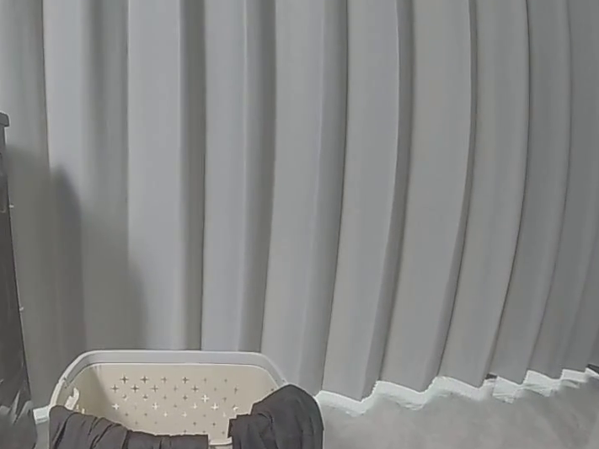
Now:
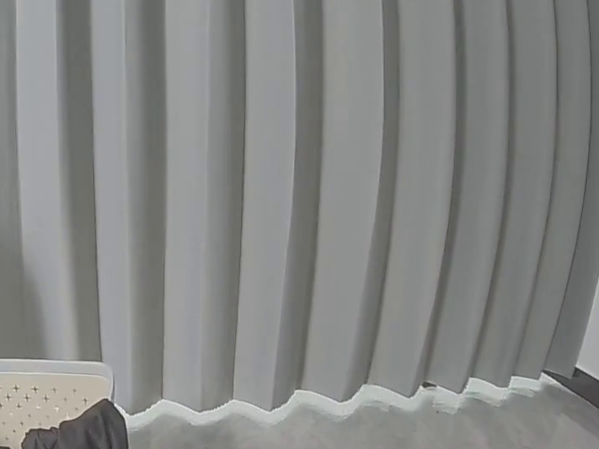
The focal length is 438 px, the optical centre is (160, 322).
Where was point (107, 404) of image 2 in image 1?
[295, 389]
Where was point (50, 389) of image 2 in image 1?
[200, 380]
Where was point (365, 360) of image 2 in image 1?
[439, 353]
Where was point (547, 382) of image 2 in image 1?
[590, 374]
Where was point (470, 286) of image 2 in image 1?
[533, 285]
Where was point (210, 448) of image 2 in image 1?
hidden
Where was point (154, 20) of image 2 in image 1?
[268, 25]
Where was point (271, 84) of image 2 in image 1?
[374, 93]
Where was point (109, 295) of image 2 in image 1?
[216, 289]
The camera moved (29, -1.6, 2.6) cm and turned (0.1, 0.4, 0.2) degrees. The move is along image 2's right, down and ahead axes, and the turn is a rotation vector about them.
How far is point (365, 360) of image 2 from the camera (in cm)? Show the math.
Same point in image 1: (439, 353)
Lens distortion: too large to triangulate
Estimated depth ~ 128.6 cm
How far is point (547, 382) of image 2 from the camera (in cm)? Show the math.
Same point in image 1: (590, 374)
Lens distortion: too large to triangulate
Estimated depth ~ 136.5 cm
